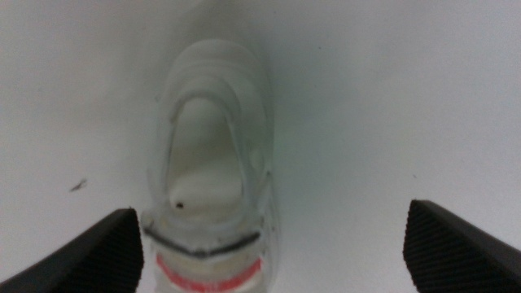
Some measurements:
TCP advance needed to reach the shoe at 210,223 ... 1.5 cm
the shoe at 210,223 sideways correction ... 2.4 cm to the left
